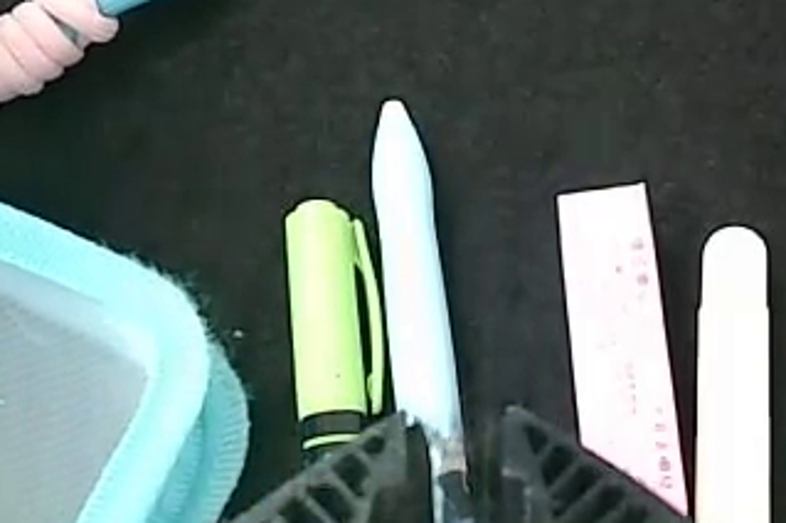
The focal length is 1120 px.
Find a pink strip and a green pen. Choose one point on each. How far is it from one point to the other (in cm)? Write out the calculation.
Pink strip: pixel (627, 418), depth ~ 19.4 cm
Green pen: pixel (326, 257), depth ~ 20.5 cm
Difference in the image plane ~ 6.1 cm
Depth difference = 20.5 - 19.4 = 1.1 cm
Total distance = sqrt(difference in the image plane**2 + depth difference**2) = sqrt(6.1**2 + 1.1**2) = 6.2 cm
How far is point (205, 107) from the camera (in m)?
0.229
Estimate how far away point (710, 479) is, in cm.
19.0
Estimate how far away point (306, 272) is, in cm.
20.4
